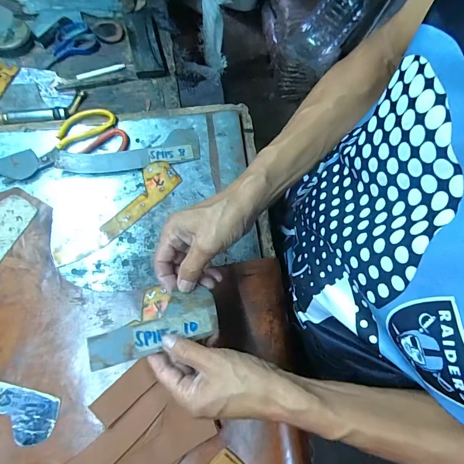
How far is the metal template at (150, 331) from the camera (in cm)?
34.0
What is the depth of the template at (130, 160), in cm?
50.5
